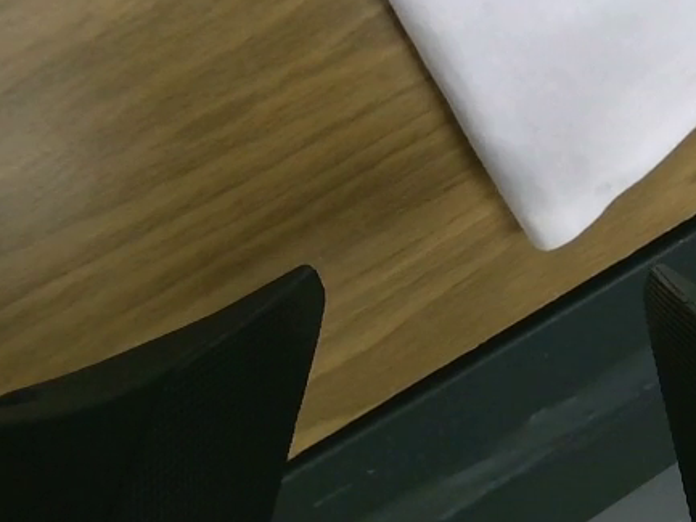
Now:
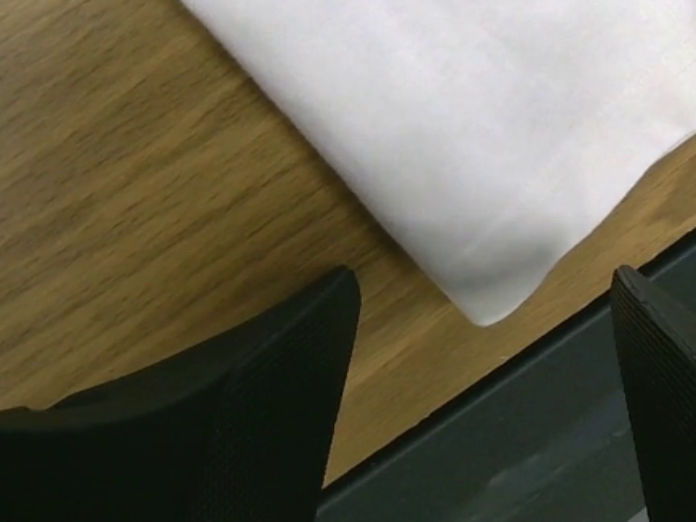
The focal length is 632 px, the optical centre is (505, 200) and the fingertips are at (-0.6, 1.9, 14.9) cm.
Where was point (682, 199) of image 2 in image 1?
out of view
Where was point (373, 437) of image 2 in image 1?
[437, 354]
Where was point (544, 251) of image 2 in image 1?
[604, 185]
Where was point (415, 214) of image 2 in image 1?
[502, 140]
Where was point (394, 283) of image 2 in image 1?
[475, 207]
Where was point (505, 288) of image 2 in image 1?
[568, 217]
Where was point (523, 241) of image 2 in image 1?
[586, 176]
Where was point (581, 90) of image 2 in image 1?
[645, 48]
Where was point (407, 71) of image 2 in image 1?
[511, 15]
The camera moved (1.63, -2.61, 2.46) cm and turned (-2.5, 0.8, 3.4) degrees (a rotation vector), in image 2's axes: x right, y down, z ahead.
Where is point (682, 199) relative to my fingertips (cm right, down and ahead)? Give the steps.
Same point in image 1: out of view, so can't triangulate
Depth by eye ~ 19.2 cm
Right of the camera = (x - centre x) * depth / focal length = (682 - 505) * 19.2 / 632 = 5.4 cm
Down from the camera = (y - centre y) * depth / focal length = (199 - 200) * 19.2 / 632 = 0.0 cm
Offset = (right, down, depth) - fingertips = (5.4, 0.0, 19.2) - (-0.6, 1.9, 14.9) = (6.0, -1.9, 4.3) cm
Would closing now pinch that exact spot? no
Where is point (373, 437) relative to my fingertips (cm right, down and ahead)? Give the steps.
Same point in image 1: (437, 354)
Lens distortion: small
Without the rotation = (437, 354) rotated by (2.5, -0.8, -3.4) degrees = (437, 329)
Parallax in y = 329 - 437 = -108 px
Pixels from centre = 329 - 200 = 129 px
Depth = (focal length * move down - pixels from centre * move ahead) / parallax = (632 * (-2.61) - 129 * 2.46) / (-108) = (-1649.52 - 317.34) / (-108) = -1966.86 / (-108) = 18.2 cm
Right of the camera = (x - centre x) * depth / focal length = (373 - 505) * 18.2 / 632 = -3.8 cm
Down from the camera = (y - centre y) * depth / focal length = (437 - 200) * 18.2 / 632 = 6.8 cm
Offset = (right, down, depth) - fingertips = (-3.8, 6.8, 18.2) - (-0.6, 1.9, 14.9) = (-3.2, 4.9, 3.3) cm
Would closing now pinch that exact spot? no
